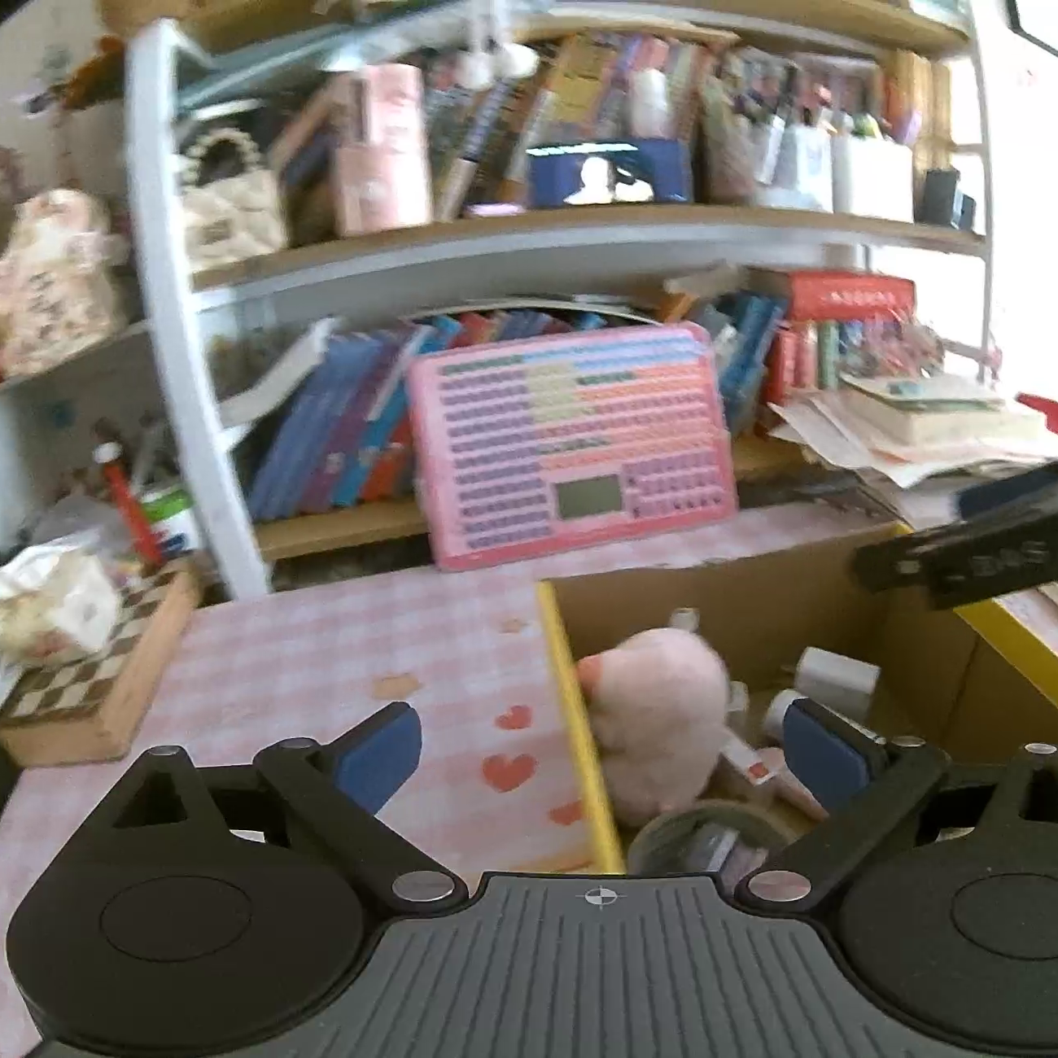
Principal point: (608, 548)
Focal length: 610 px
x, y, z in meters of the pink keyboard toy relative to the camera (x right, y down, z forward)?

(-0.035, -0.122, 0.609)

